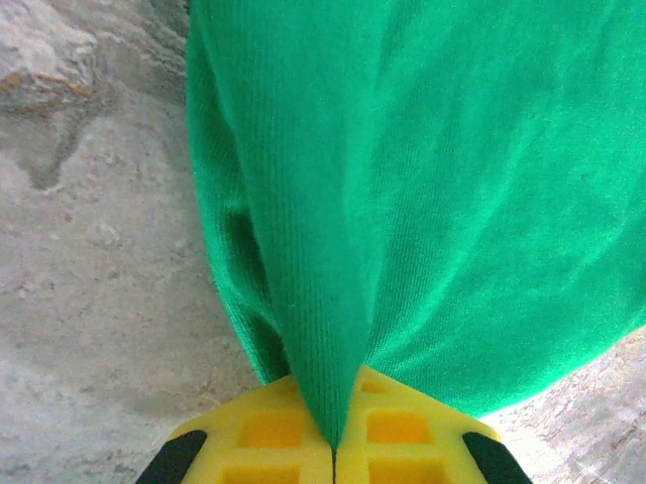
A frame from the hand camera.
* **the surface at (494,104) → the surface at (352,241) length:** 1.9 inches
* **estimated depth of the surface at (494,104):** 3.7 inches
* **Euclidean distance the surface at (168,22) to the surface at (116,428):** 2.8 inches
